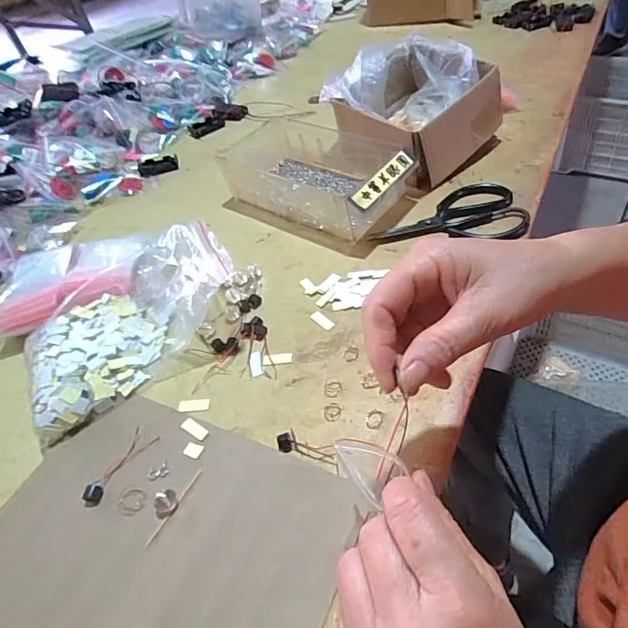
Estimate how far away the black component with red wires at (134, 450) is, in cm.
36.6
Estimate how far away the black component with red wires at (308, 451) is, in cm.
35.7
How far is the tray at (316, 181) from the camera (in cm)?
59.0
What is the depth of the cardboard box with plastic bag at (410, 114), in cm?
62.6
